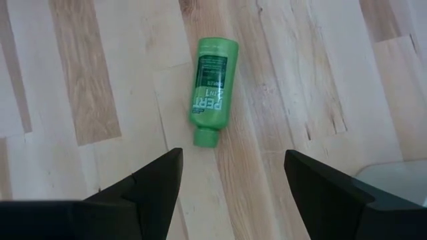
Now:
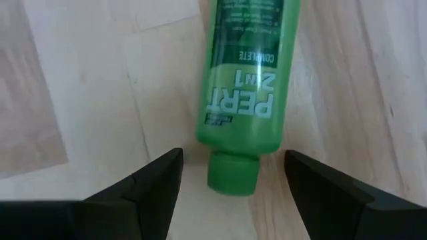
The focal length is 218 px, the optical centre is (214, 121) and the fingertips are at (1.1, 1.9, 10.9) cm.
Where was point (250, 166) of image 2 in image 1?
[214, 133]
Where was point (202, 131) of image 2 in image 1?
[191, 116]
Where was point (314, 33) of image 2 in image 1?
[248, 71]
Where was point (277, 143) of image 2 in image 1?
[225, 122]
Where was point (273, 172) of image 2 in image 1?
[229, 142]
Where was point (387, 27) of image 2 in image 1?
[284, 69]
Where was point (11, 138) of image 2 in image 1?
[92, 123]
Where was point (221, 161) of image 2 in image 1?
[200, 131]
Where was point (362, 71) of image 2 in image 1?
[273, 91]
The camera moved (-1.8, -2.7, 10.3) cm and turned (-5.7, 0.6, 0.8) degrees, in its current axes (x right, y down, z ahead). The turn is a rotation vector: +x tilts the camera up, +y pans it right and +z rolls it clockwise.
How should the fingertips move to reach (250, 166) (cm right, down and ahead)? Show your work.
In image 1: (214, 133)
Lens distortion: small
Without the rotation = (214, 133) rotated by (5.7, -0.6, -0.8) degrees = (212, 111)
Disparity in y = 111 - 166 = -55 px
Pixels from centre = 111 - 121 = -10 px
Depth = (focal length * move down - pixels from centre * move ahead) / disparity = (218 * (-2.7) - (-10) * 10.3) / (-55) = (-588.6 - (-103)) / (-55) = -485.6 / (-55) = 8.8 cm
Right of the camera = (x - centre x) * depth / focal length = (250 - 214) * 8.8 / 218 = 1.5 cm
Down from the camera = (y - centre y) * depth / focal length = (166 - 121) * 8.8 / 218 = 1.8 cm
From the fingertips = (right, down, depth) - fingertips = (1.5, 1.8, 8.8) - (1.1, 1.9, 10.9) = (0.4, -0.1, -2.1) cm
Between the fingers? yes
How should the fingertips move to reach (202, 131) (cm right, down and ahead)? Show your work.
In image 1: (191, 116)
Lens distortion: small
Without the rotation = (191, 116) rotated by (5.7, -0.6, -0.8) degrees = (188, 95)
Disparity in y = 95 - 131 = -36 px
Pixels from centre = 95 - 121 = -26 px
Depth = (focal length * move down - pixels from centre * move ahead) / disparity = (218 * (-2.7) - (-26) * 10.3) / (-36) = (-588.6 - (-267.8)) / (-36) = -320.8 / (-36) = 8.9 cm
Right of the camera = (x - centre x) * depth / focal length = (202 - 214) * 8.9 / 218 = -0.5 cm
Down from the camera = (y - centre y) * depth / focal length = (131 - 121) * 8.9 / 218 = 0.4 cm
From the fingertips = (right, down, depth) - fingertips = (-0.5, 0.4, 8.9) - (1.1, 1.9, 10.9) = (-1.6, -1.5, -2.0) cm
Between the fingers? no
